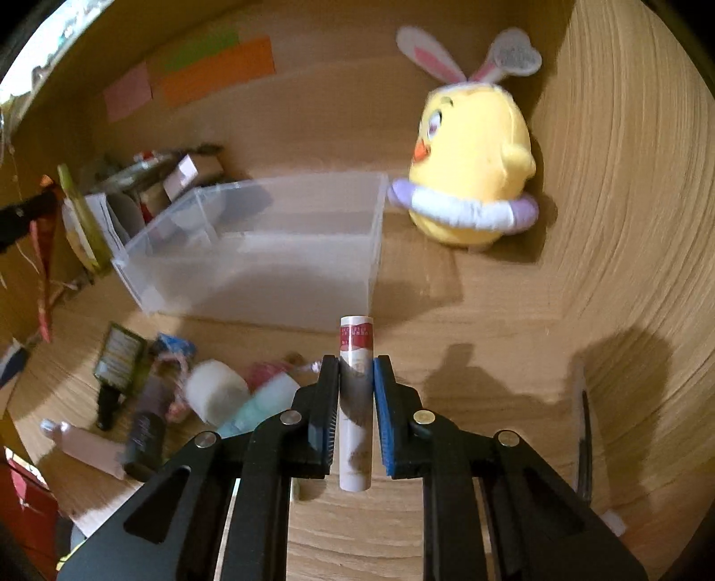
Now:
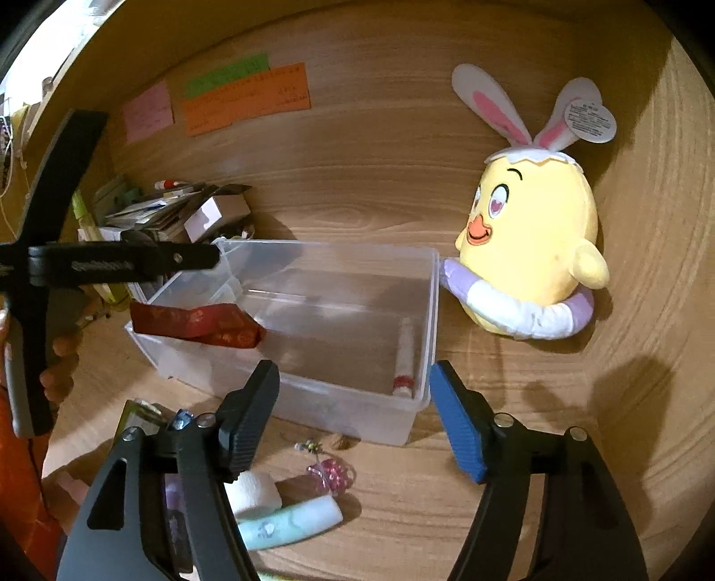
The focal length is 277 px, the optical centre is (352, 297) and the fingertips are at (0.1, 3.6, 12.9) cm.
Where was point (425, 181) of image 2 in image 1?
[376, 127]
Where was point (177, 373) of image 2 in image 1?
[158, 307]
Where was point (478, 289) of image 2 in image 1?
[421, 193]
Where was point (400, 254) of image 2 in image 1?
[352, 178]
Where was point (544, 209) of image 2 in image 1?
[473, 123]
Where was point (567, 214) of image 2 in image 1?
[495, 126]
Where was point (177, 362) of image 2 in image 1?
[158, 296]
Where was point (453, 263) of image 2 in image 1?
[400, 180]
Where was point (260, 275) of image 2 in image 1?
[233, 221]
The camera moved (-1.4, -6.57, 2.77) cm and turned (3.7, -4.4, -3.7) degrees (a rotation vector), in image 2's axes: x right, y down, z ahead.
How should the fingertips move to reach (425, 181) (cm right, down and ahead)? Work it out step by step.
Same point in image 1: (376, 127)
Lens distortion: too large to triangulate
Depth by eye ≈ 30.7 cm
Right of the camera ≈ 8.8 cm
Down from the camera ≈ -14.0 cm
Offset = (right, down, depth) - fingertips = (8.8, -14.0, 30.7) - (0.1, 3.6, 12.9) = (8.7, -17.6, 17.8) cm
Is that point where the fingertips would close? no
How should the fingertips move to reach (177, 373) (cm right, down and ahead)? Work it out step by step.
Same point in image 1: (158, 307)
Lens distortion: too large to triangulate
Depth by eye ≈ 22.4 cm
Right of the camera ≈ -17.1 cm
Down from the camera ≈ 7.5 cm
Offset = (right, down, depth) - fingertips = (-17.1, 7.5, 22.4) - (0.1, 3.6, 12.9) = (-17.2, 3.9, 9.5) cm
Is that point where the fingertips would close? no
